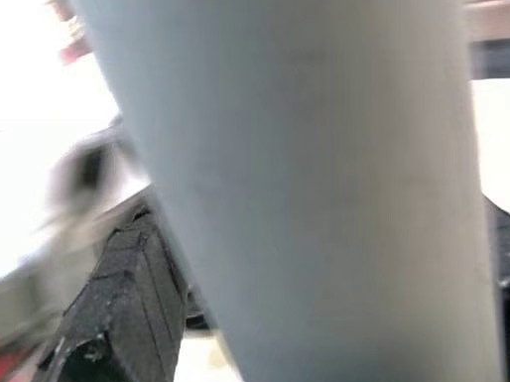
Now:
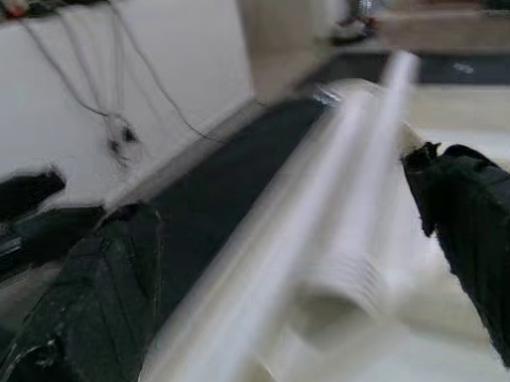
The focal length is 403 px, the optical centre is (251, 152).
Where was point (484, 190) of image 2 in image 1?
on the gripper
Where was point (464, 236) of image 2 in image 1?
on the gripper
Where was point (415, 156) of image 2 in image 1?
on the gripper
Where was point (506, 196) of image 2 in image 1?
on the gripper
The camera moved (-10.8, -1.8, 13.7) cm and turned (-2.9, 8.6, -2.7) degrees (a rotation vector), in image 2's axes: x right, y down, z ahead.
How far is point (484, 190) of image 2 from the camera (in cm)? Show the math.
Same point in image 1: it moves with the camera, so can't triangulate
Estimated depth ≈ 7.5 cm
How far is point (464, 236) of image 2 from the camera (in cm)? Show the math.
Same point in image 1: it moves with the camera, so can't triangulate
Estimated depth ≈ 8.0 cm
